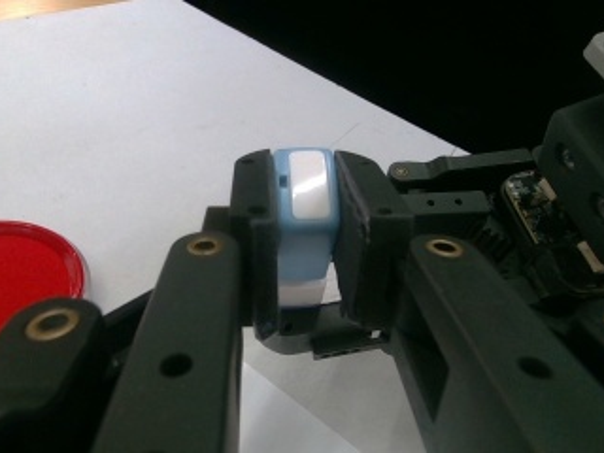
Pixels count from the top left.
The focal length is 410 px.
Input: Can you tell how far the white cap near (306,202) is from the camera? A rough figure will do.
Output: ~103 millimeters
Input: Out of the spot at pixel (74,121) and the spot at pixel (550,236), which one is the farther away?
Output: the spot at pixel (74,121)
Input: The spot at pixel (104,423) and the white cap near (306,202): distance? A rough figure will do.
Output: ~69 millimeters
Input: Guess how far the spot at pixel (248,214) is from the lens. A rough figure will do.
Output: ~86 millimeters
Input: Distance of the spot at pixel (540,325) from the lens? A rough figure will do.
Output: ~62 millimeters
